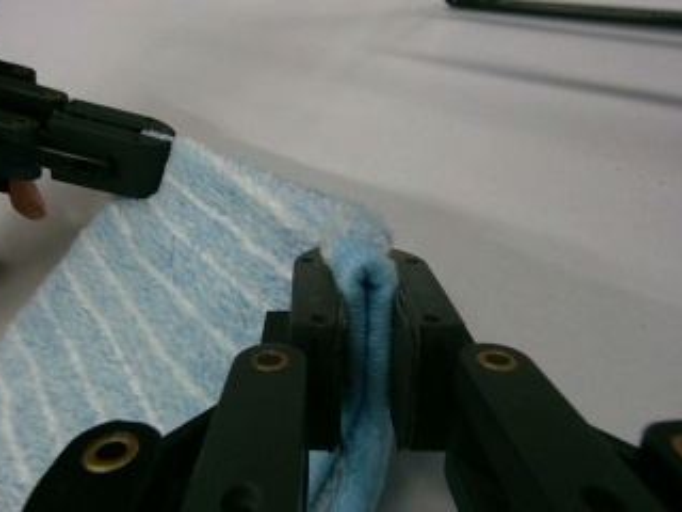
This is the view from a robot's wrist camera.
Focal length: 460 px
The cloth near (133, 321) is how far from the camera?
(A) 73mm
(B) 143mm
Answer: B
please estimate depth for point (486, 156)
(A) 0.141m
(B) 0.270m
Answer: A
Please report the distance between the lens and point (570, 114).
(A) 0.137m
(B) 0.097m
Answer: A
